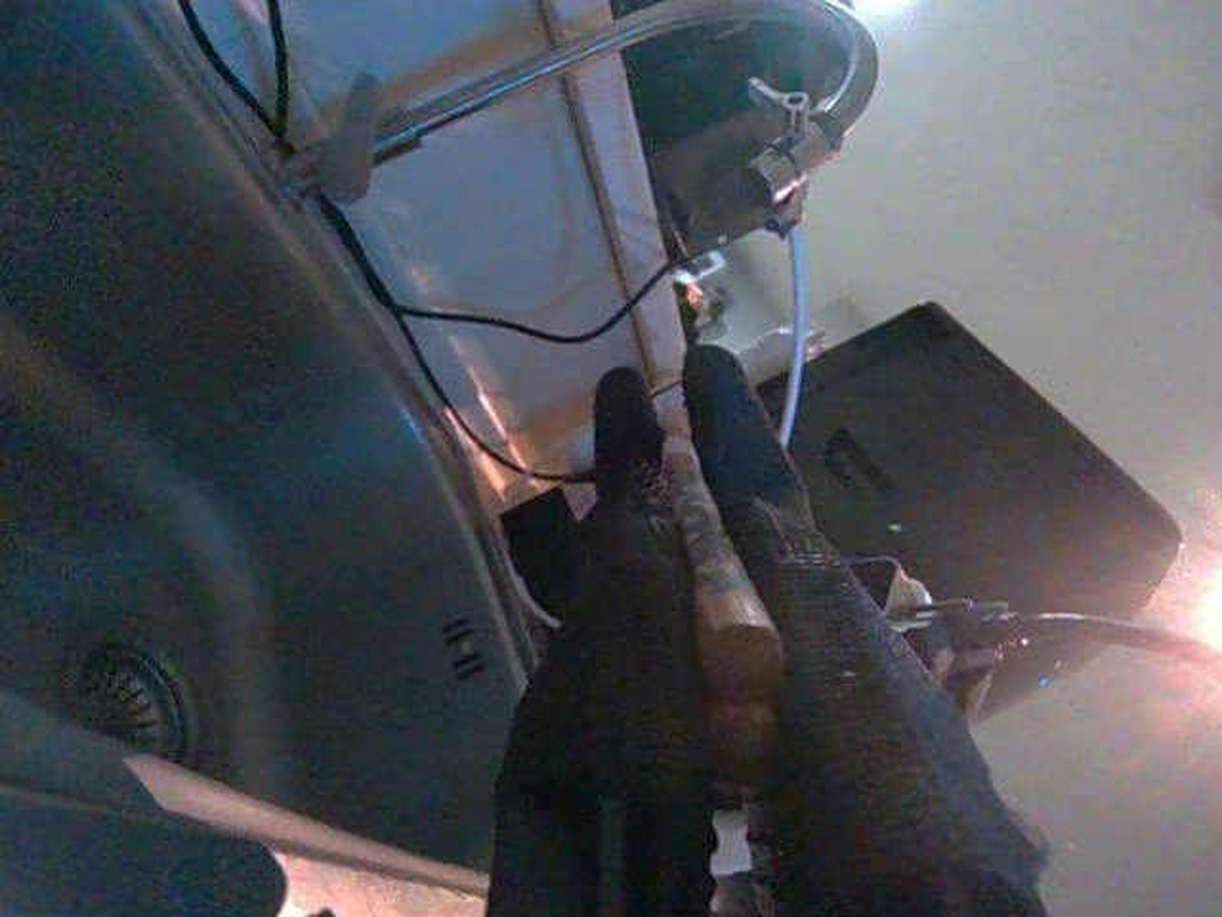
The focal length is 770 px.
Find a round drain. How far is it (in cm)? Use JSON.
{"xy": [128, 698], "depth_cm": 42.5}
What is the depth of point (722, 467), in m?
0.103
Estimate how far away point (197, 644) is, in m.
0.481
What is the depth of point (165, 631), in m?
0.464
